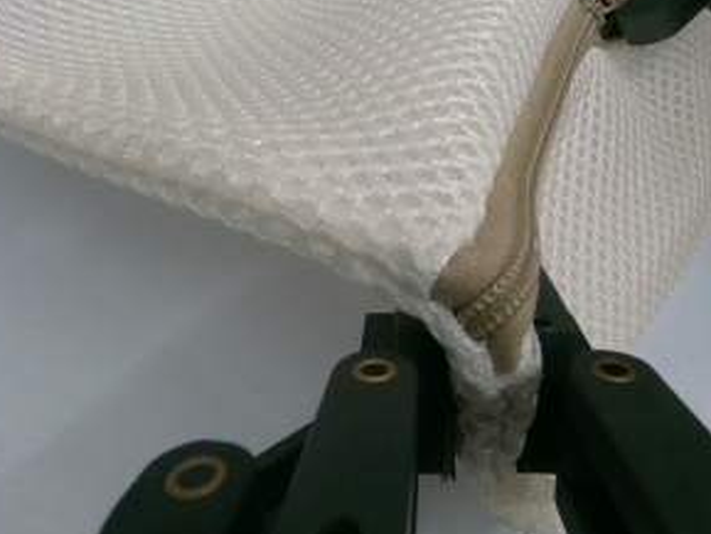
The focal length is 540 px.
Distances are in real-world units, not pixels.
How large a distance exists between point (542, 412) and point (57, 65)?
105 mm

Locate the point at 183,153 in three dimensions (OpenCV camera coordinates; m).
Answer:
(-0.025, -0.017, 0.082)

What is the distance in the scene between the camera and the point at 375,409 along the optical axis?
2.45 inches

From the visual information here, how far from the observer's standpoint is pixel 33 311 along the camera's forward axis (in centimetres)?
10.9

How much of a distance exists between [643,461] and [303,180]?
0.179ft

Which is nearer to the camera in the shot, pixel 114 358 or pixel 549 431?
pixel 549 431

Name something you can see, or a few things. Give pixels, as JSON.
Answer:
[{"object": "zipper", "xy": [532, 171]}]

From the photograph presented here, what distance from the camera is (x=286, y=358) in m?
0.12

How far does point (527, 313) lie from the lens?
7.5 cm

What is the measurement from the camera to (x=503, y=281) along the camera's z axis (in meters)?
0.07

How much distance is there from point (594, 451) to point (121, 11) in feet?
0.45

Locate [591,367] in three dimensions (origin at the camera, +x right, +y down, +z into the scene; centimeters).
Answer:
(3.0, 1.3, 6.5)

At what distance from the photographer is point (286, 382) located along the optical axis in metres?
0.11

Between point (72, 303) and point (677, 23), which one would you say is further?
point (677, 23)

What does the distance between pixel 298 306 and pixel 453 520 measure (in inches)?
2.16

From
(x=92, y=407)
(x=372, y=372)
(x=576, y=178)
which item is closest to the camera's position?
(x=372, y=372)

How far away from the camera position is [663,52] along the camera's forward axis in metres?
0.16

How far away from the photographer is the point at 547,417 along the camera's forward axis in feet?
0.25
